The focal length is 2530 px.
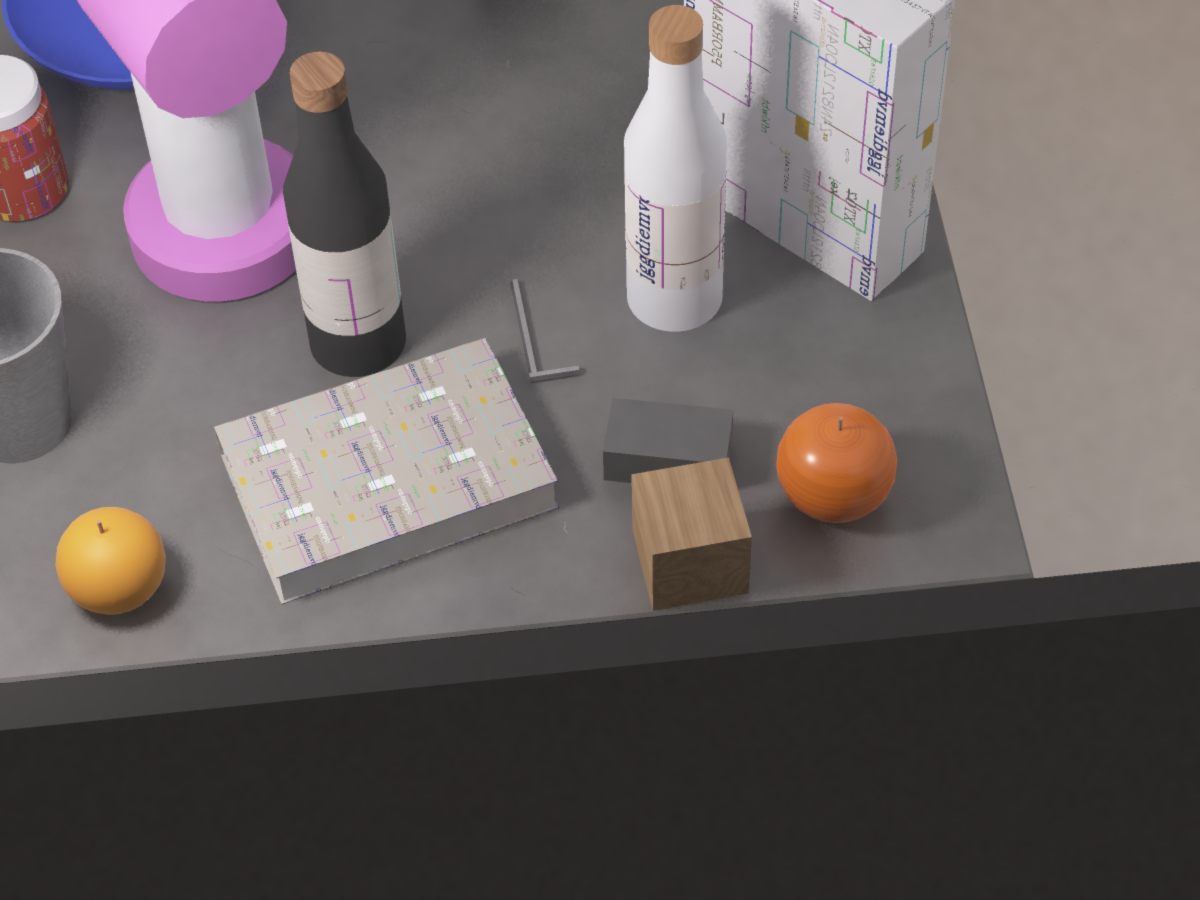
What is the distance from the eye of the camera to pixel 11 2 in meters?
1.707

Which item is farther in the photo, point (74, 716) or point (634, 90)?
point (634, 90)

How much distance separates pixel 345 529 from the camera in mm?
1448

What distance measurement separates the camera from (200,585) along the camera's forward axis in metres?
1.460

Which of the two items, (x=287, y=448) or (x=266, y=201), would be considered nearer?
(x=287, y=448)

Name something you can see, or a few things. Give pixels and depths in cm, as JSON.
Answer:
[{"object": "cube", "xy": [691, 533], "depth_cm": 140.7}, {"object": "bottle", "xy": [675, 183], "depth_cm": 146.1}]

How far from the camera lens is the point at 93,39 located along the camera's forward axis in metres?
1.728

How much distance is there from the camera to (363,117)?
1684mm

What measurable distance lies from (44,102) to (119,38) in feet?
0.561

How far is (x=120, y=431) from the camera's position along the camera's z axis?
60.21 inches

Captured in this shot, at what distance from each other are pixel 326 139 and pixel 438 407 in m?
0.184

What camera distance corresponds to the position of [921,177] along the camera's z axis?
5.029 feet

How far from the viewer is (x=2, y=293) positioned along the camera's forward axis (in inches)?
59.01

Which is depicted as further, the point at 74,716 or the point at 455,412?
the point at 455,412

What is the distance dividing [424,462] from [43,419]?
0.747 feet

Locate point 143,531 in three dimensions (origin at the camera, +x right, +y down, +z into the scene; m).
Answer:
(-0.257, 0.046, 1.424)

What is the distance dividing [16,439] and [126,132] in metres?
0.279

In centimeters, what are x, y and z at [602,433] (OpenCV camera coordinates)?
(0.2, -1.0, 152.1)
